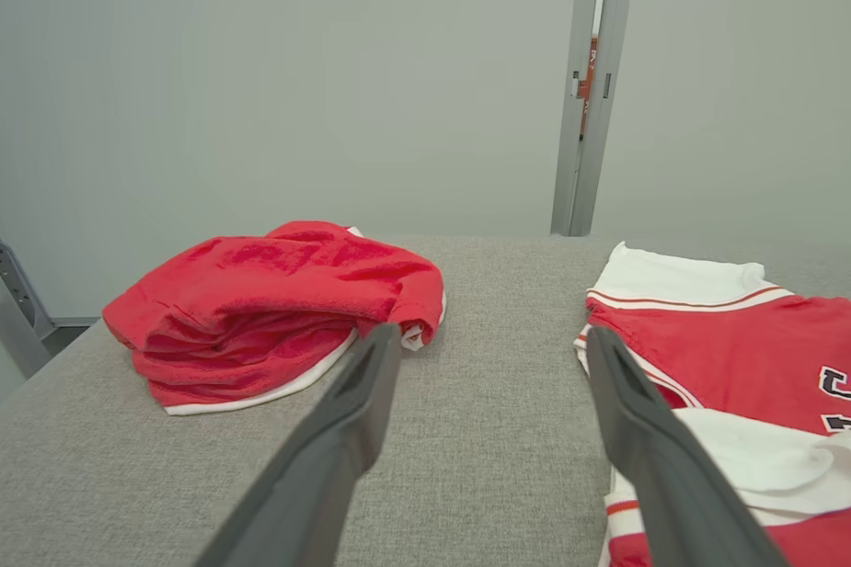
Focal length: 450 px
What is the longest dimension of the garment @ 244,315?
Approximately 18.6 centimetres.

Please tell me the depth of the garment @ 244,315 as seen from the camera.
Approximately 25.3 centimetres.

